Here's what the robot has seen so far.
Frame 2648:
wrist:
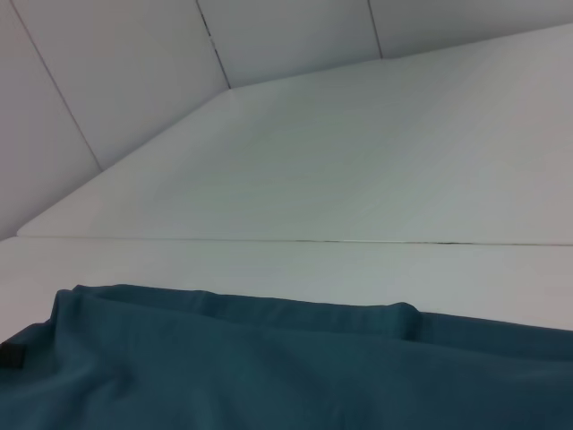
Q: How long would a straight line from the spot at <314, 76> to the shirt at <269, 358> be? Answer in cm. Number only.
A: 80.2
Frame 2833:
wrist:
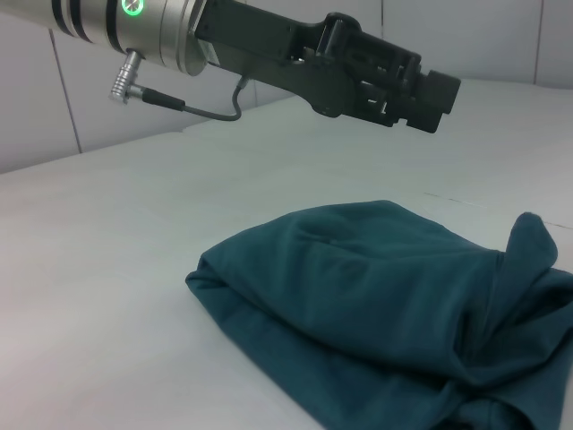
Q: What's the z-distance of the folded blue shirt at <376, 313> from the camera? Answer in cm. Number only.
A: 33.2
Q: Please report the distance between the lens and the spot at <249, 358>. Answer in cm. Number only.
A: 38.1
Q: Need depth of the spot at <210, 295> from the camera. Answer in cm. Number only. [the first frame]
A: 49.2
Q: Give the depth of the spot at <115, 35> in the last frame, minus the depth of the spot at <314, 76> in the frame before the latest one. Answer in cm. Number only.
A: -72.0
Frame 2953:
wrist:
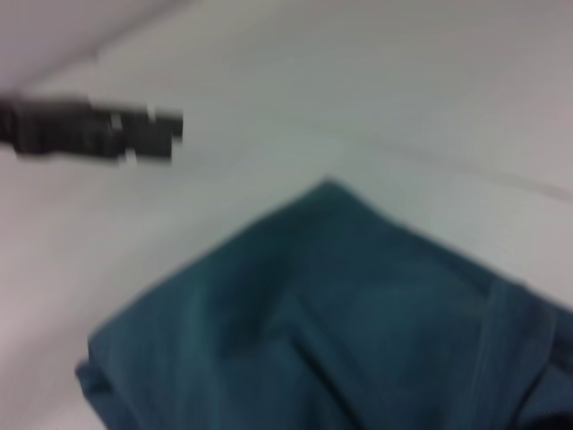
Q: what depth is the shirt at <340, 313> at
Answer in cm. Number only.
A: 34.9
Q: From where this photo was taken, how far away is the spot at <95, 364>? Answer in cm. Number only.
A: 33.7
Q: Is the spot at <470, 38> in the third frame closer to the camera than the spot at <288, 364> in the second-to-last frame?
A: no
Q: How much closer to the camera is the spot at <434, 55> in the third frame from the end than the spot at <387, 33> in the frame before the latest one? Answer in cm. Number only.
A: 37.0
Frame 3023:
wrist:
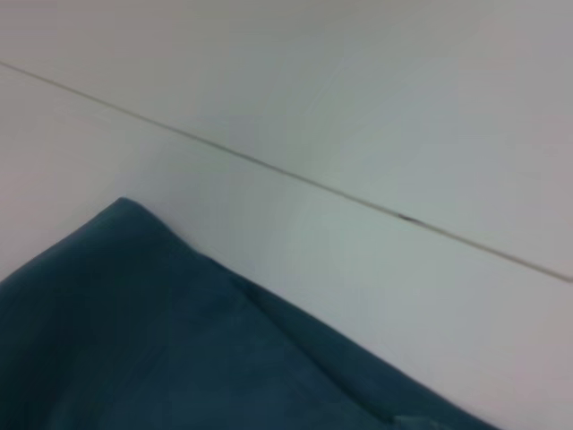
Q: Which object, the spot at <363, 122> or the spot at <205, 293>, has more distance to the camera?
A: spot at <363, 122>
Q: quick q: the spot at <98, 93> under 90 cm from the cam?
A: yes
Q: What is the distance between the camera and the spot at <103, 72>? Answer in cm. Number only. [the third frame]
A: 75.4
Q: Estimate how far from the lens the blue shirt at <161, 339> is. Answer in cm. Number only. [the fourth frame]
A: 27.4
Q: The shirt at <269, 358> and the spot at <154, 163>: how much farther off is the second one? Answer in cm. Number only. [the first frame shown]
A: 55.1
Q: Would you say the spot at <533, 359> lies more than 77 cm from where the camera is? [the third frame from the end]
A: no
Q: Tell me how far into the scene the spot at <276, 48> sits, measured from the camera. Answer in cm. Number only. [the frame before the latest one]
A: 69.0
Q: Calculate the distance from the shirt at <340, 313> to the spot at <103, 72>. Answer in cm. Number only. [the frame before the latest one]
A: 56.4
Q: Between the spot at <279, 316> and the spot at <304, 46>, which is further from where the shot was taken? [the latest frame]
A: spot at <304, 46>
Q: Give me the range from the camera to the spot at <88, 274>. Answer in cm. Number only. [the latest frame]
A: 29.5
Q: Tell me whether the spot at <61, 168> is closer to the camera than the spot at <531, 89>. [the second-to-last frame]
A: no
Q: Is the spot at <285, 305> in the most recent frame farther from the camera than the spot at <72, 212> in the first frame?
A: no
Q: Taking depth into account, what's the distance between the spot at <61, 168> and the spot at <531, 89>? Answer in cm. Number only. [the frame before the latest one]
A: 47.3
